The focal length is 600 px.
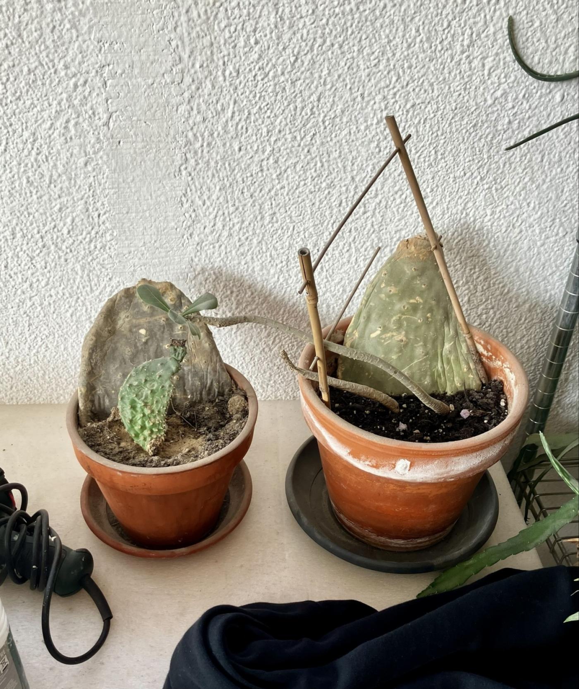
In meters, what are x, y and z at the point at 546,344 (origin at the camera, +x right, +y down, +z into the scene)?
(0.41, 0.00, 0.95)

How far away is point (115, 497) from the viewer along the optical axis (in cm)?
70

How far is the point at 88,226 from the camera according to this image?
2.62 feet

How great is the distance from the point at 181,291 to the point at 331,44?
361 mm

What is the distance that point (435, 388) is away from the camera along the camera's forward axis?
0.78m

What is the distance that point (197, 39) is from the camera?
0.68 metres

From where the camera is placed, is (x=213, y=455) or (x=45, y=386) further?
(x=45, y=386)

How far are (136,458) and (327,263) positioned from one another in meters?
0.37

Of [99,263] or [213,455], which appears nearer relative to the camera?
[213,455]

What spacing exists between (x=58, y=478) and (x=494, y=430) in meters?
0.59

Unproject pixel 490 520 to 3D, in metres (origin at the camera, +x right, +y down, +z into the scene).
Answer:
(0.26, 0.23, 0.78)

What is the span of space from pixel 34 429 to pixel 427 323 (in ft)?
2.01

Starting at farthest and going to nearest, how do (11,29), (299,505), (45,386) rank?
(45,386), (299,505), (11,29)

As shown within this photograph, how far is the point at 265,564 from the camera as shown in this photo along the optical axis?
74cm

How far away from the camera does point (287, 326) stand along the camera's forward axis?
663mm

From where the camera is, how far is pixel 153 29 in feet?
2.20

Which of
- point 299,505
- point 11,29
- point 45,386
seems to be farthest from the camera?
point 45,386

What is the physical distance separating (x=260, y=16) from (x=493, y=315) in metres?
0.53

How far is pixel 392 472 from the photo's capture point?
0.65 m

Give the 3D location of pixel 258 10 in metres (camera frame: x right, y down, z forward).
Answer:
(-0.03, -0.37, 0.67)

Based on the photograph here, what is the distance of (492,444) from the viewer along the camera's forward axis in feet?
2.12

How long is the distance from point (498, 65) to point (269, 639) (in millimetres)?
700
